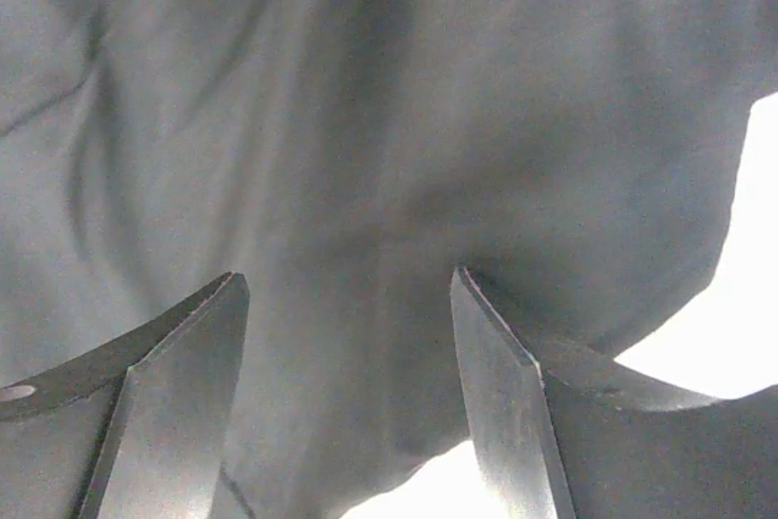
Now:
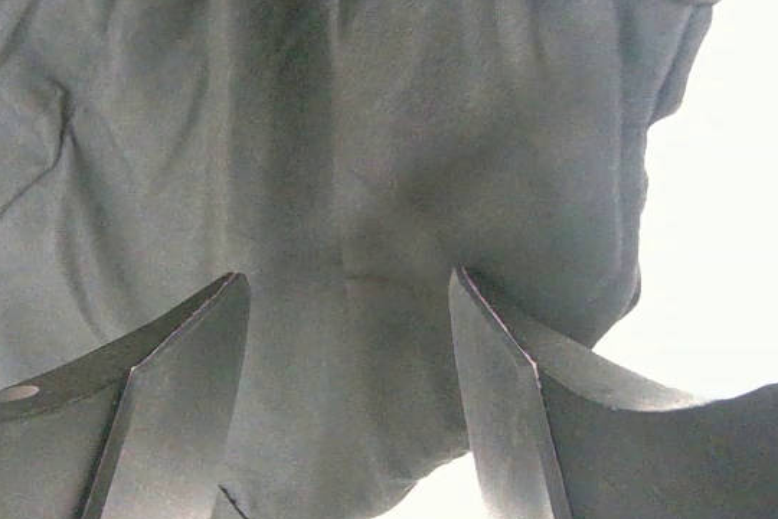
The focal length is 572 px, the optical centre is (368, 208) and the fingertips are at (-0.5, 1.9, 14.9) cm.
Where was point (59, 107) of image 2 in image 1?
[91, 23]
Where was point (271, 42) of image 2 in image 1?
out of view
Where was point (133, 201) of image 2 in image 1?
[157, 135]
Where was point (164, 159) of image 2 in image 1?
[198, 95]
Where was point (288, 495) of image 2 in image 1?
[286, 472]
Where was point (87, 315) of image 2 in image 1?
[87, 263]
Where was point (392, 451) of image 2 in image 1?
[405, 428]
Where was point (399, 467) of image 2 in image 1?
[412, 444]
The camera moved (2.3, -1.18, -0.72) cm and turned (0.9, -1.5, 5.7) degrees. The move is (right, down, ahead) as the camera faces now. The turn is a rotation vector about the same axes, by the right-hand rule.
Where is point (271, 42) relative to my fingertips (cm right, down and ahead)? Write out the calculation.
Same point in image 1: out of view, so can't triangulate
Depth ≈ 16.4 cm
Right of the camera = (x - centre x) * depth / focal length = (271 - 368) * 16.4 / 572 = -2.8 cm
Down from the camera = (y - centre y) * depth / focal length = (42 - 208) * 16.4 / 572 = -4.8 cm
Offset = (right, down, depth) - fingertips = (-2.8, -4.8, 16.4) - (-0.5, 1.9, 14.9) = (-2.3, -6.7, 1.5) cm
Would the fingertips close on that exact spot? no
